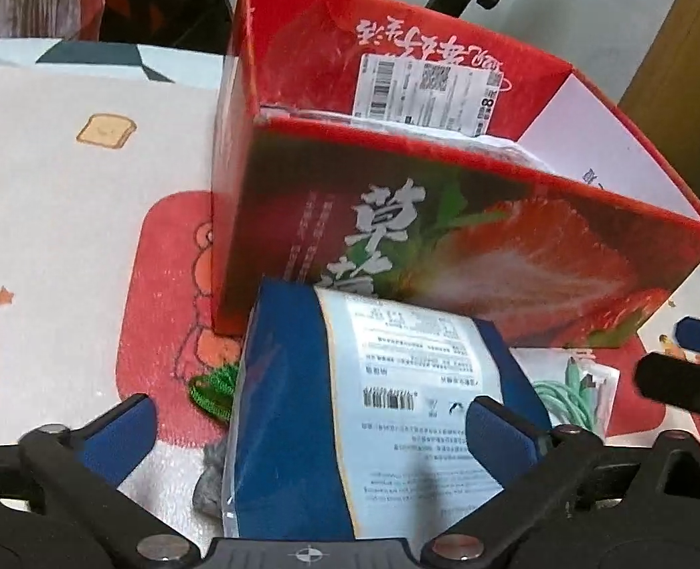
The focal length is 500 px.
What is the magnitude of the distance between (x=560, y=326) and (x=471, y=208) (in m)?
0.136

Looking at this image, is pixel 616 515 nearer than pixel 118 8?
Yes

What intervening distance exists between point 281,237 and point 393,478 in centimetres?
10.5

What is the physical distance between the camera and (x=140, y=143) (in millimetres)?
334

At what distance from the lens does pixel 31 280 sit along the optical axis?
231 mm

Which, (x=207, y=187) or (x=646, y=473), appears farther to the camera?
(x=207, y=187)

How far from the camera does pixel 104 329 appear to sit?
0.230 m

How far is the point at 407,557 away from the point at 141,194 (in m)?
0.295

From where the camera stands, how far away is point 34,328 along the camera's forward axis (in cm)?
21.5

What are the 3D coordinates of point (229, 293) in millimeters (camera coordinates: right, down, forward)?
(-55, 4, 225)

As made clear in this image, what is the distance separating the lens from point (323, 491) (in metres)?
0.154

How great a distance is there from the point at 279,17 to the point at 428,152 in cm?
22.4

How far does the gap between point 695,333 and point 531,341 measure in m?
0.112

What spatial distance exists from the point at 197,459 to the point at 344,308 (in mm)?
93

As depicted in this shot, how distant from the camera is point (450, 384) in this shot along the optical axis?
0.211m

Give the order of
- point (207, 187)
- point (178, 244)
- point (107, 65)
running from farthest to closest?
1. point (107, 65)
2. point (207, 187)
3. point (178, 244)

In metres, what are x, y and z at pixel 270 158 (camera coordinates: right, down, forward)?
(-0.028, -0.045, 0.173)

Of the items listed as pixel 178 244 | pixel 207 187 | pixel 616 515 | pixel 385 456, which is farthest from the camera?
pixel 207 187

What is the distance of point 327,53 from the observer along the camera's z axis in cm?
35.9

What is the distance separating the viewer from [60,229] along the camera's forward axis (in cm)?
25.9

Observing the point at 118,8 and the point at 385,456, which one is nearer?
the point at 385,456

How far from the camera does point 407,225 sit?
210 mm

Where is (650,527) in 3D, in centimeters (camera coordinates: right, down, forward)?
(4.4, 3.5, 5.6)
